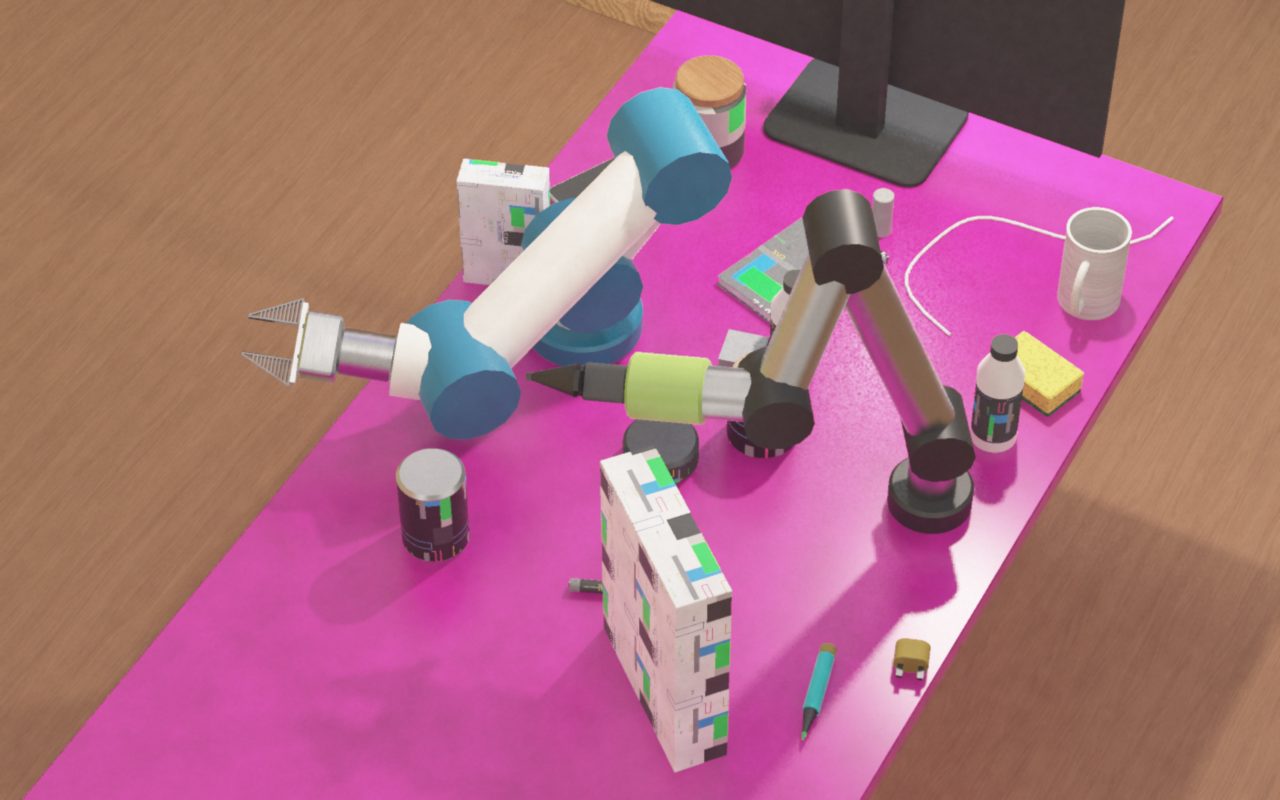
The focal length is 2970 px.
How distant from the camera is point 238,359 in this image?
4383 mm

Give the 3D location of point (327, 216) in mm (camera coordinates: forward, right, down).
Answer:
(4586, -483, -283)

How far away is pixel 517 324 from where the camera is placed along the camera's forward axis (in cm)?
323.7

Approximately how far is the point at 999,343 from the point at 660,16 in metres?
1.737

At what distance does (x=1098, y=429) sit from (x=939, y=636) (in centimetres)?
120.4

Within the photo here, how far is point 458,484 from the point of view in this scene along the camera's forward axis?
315.2cm

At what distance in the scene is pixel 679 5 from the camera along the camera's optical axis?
12.167 ft

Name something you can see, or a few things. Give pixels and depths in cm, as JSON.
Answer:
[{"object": "box", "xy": [665, 607], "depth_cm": 287.1}, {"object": "mug", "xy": [1093, 263], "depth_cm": 339.4}]

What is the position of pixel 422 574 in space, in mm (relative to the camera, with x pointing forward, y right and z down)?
(3208, -235, 189)

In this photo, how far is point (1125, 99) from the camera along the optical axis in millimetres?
4761

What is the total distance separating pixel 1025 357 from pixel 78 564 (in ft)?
4.770

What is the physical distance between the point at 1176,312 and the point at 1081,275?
110.2 centimetres

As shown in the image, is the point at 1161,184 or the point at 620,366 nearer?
the point at 620,366

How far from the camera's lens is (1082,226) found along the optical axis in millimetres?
3443

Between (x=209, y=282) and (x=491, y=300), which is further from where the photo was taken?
(x=209, y=282)

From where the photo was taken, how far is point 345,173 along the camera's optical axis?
183.12 inches

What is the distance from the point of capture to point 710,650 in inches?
114.31
